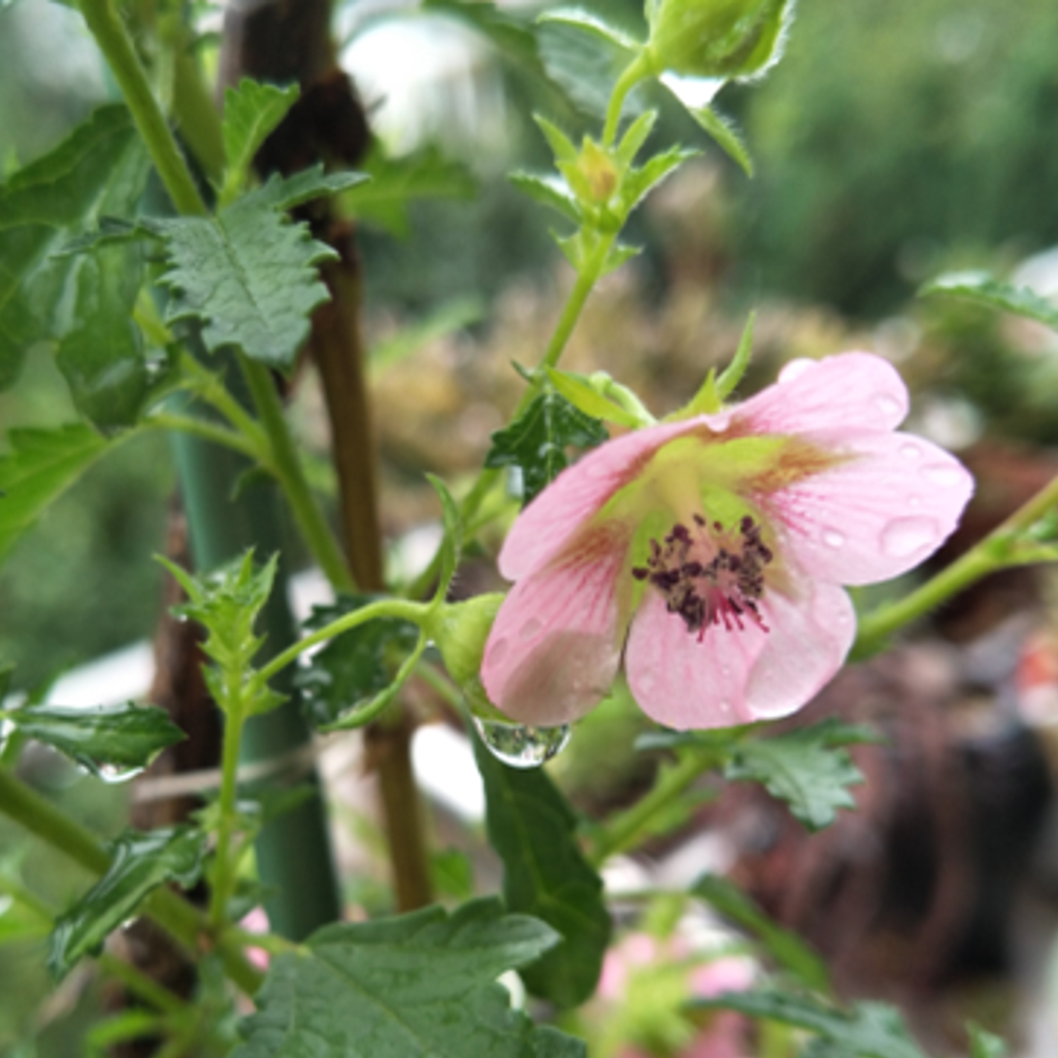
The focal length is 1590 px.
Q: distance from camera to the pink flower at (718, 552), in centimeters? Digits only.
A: 13.4
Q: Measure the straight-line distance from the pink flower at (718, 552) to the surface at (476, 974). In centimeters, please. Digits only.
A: 4.1
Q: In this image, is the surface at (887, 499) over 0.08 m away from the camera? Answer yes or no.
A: yes
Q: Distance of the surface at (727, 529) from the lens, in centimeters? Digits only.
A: 13.3
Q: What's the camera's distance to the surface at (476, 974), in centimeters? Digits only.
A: 12.7
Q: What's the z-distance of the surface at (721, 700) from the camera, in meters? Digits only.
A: 0.129
